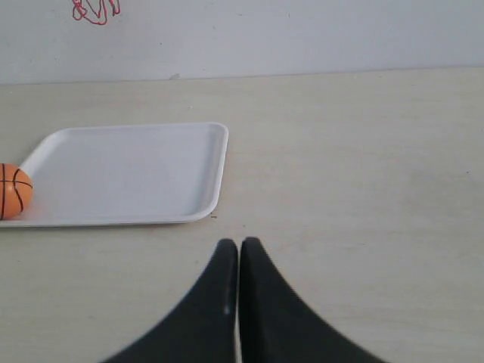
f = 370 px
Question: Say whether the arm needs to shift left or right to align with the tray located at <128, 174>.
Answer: Left.

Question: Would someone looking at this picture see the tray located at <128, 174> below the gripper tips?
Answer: No.

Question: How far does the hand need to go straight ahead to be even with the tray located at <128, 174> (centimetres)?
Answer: Approximately 32.7cm.

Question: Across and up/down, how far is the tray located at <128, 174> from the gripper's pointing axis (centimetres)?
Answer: Left 13.4cm and down 9.7cm.

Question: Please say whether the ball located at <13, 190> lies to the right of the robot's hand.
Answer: No.

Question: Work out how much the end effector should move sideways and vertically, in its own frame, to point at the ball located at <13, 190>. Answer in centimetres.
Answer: Left 23.2cm and down 8.7cm.

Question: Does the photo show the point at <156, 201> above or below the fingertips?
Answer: Above.

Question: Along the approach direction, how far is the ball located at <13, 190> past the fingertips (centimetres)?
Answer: Approximately 25.7cm.

